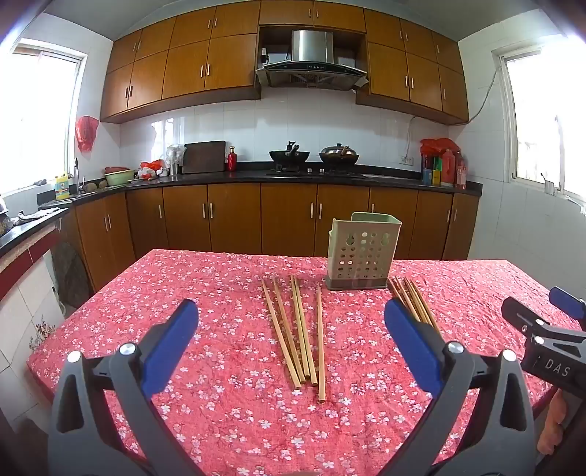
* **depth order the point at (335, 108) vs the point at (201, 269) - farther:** point at (335, 108)
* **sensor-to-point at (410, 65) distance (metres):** 1.30
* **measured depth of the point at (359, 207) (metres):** 1.51
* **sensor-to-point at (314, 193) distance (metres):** 1.48
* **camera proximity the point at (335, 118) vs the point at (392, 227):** point at (392, 227)
